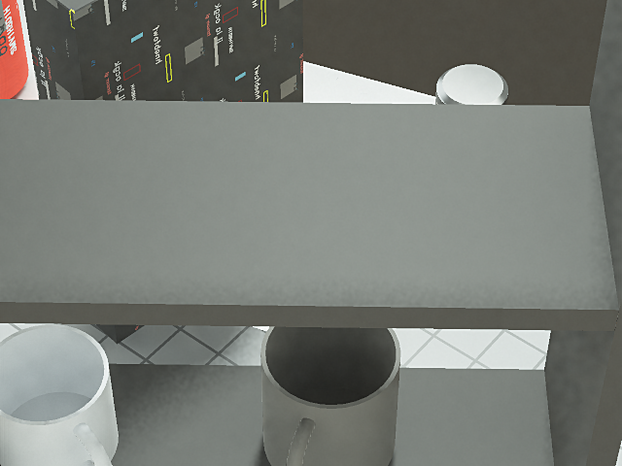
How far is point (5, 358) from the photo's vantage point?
1111mm

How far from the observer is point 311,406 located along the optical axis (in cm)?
104.0

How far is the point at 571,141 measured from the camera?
3.192 feet

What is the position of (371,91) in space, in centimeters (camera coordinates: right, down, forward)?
(5.2, -12.1, 140.9)

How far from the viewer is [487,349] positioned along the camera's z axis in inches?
47.96

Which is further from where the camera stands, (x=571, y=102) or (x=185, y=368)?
(x=571, y=102)

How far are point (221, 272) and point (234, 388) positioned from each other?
282 mm

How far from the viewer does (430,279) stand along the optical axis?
899 millimetres

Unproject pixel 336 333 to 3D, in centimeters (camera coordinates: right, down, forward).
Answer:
(1.8, 6.8, 112.2)

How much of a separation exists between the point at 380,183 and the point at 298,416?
0.608ft

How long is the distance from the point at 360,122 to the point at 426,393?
0.262 metres

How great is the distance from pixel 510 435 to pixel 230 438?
0.636 feet

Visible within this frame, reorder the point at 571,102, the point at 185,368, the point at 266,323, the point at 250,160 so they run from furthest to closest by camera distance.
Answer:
the point at 571,102 → the point at 185,368 → the point at 250,160 → the point at 266,323

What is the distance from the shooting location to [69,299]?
0.889 meters

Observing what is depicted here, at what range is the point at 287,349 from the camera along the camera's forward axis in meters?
1.118

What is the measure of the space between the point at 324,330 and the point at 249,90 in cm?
17.9

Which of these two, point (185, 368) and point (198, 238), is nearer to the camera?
point (198, 238)

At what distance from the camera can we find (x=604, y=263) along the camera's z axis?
0.907 meters

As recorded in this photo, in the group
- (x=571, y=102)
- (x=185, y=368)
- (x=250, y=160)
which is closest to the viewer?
(x=250, y=160)

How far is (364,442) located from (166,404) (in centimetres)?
16.2

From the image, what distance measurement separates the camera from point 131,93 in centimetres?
106.9

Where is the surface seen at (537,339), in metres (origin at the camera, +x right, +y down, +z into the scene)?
(0.169, 0.079, 1.224)
